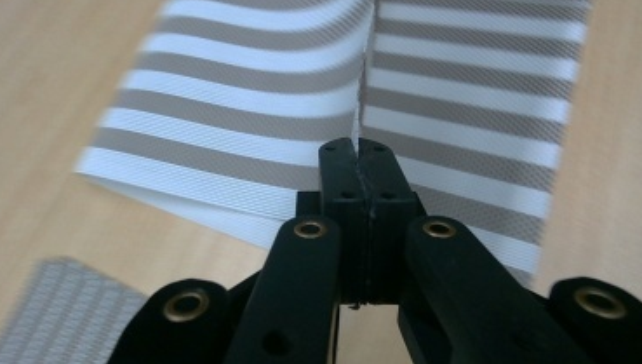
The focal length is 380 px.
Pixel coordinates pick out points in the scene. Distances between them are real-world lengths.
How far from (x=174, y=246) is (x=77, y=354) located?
0.061m

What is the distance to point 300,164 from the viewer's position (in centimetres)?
18.0

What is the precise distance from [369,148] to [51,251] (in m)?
0.174

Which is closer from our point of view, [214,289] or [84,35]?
[214,289]

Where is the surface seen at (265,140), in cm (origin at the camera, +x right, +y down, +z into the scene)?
(-2.8, -2.1, 19.0)

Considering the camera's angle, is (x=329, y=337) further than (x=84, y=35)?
No

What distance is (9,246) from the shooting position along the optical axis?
0.653 feet

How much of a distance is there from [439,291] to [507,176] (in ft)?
0.362

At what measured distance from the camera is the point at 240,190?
18.1 cm

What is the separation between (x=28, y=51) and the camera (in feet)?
0.865

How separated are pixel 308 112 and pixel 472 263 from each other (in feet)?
0.449

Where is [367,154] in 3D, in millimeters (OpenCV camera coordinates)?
(15, -9, 118)

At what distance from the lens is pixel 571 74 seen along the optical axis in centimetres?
16.8

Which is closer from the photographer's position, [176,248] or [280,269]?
[280,269]

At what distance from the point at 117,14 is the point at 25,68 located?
72mm

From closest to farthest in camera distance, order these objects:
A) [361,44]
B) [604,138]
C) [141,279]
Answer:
[604,138] → [141,279] → [361,44]

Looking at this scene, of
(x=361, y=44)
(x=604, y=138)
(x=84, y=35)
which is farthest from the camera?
(x=84, y=35)

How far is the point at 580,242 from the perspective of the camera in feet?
0.459

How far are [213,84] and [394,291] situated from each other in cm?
16.6

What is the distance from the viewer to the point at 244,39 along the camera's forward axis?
22.2 centimetres

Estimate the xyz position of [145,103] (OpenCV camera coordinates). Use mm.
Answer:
(-101, -45, 218)

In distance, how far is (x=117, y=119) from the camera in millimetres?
218

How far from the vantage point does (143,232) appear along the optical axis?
0.184 metres
